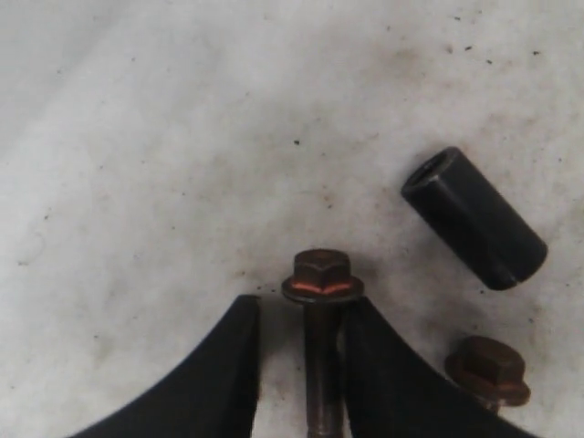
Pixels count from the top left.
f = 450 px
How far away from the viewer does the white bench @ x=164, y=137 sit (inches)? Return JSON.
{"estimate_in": 4.7}

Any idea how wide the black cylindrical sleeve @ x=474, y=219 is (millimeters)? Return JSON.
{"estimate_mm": 17}

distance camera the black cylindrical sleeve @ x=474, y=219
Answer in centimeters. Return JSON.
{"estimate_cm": 10.7}

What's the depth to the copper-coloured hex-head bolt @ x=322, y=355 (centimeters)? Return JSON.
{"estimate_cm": 11.2}

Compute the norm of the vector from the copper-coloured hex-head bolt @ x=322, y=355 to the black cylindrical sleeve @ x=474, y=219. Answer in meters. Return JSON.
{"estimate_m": 0.049}

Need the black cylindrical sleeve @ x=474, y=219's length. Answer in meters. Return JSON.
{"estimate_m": 0.036}

